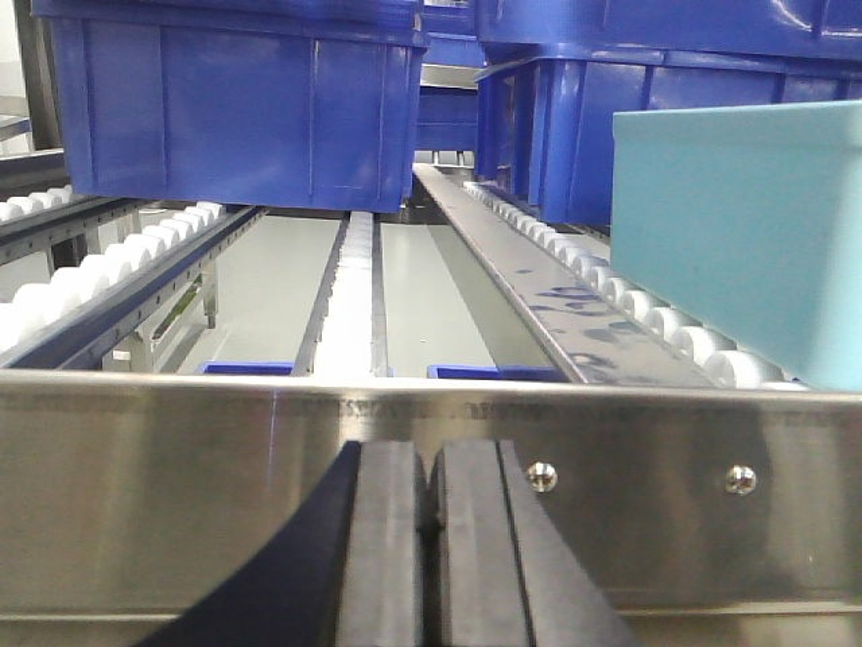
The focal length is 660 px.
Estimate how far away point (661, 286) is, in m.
0.372
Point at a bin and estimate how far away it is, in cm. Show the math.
Location: (742, 228)
Edges: (736, 107), (736, 343)
Span in pixels = 343 - 107 = 236 px
Real span: about 10.3 cm
Distance from the camera = focal length * real span / span in pixels = 660 * 10.3 / 236 = 28.8 cm
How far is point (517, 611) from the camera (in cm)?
7.4
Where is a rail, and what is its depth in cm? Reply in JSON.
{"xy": [202, 472], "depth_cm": 18.1}
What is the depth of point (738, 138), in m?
0.290
